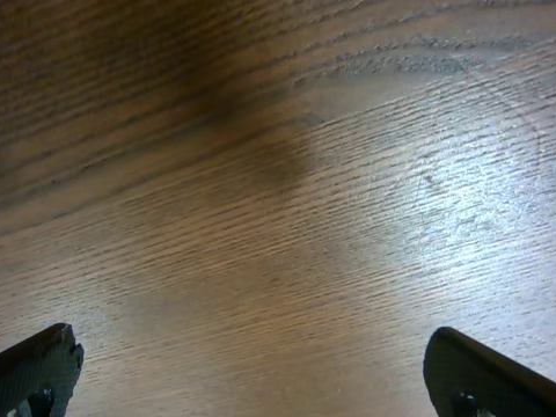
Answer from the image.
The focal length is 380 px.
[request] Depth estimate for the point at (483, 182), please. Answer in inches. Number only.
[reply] 5.3
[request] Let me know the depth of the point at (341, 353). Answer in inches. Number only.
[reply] 6.8
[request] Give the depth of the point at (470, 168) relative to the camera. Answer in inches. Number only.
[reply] 5.1
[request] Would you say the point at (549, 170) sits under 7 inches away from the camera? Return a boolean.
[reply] True
